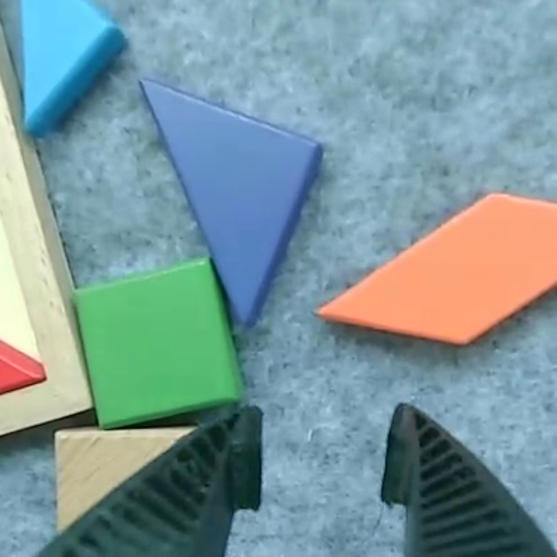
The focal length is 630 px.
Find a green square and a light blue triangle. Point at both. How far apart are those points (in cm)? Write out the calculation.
Green square: at (155, 342), depth ≈ 15.6 cm
Light blue triangle: at (58, 40), depth ≈ 16.0 cm
Gap across the image ≈ 8.0 cm
Depth gap = 16.0 − 15.6 = 0.4 cm
Distance = √(gap across the image² + depth gap²) = √(8.0² + 0.4²) = 8.0 cm
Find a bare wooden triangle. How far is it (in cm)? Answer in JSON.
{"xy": [109, 470], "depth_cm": 15.7}
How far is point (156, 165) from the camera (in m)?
0.167
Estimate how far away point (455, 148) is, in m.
0.158
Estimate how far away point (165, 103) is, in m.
0.158
